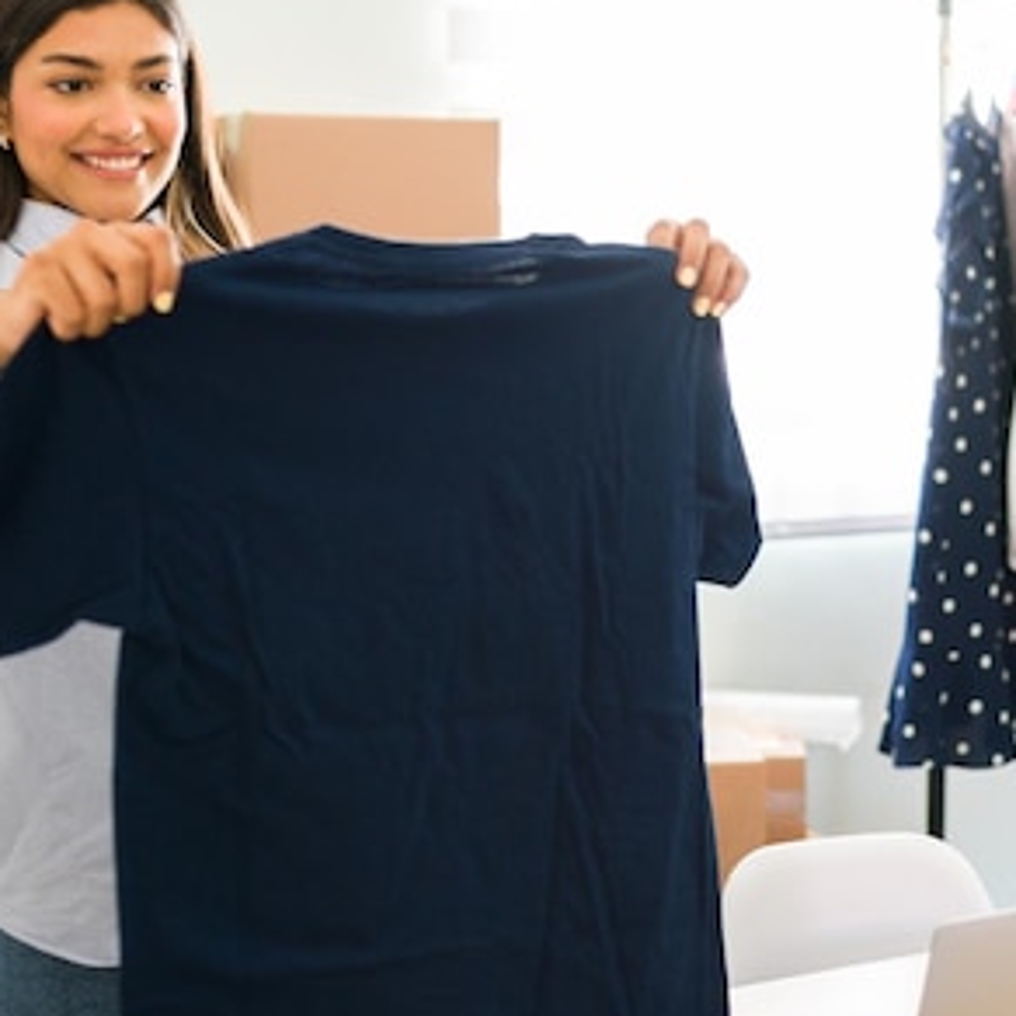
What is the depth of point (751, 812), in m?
3.021
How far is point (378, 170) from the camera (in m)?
2.695
